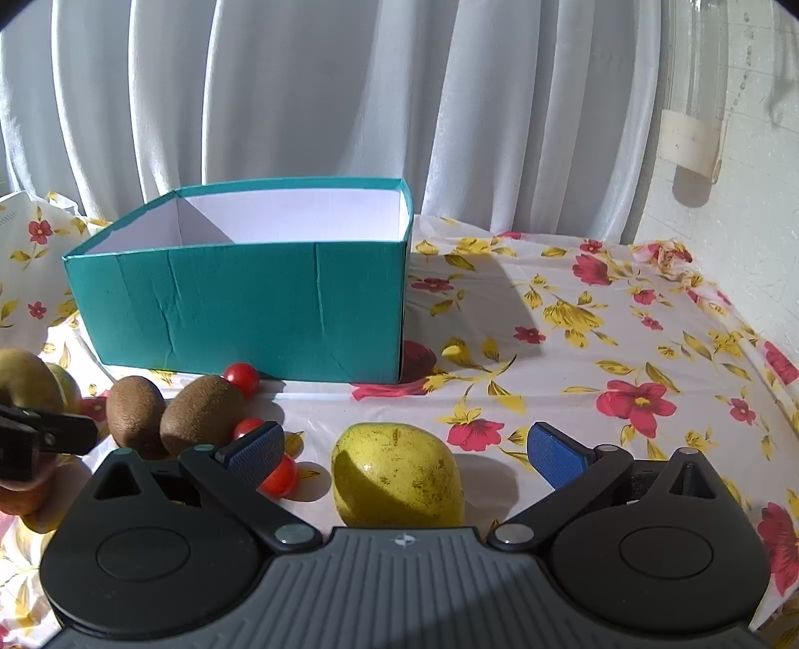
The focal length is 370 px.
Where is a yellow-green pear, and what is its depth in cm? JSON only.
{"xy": [397, 480], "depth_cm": 14.9}
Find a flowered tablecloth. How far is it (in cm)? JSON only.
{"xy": [624, 350], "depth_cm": 33.0}
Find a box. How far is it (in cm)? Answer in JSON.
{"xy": [240, 305], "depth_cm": 23.3}
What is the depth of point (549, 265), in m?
0.48
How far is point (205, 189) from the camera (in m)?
0.38
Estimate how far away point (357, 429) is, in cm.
17.5
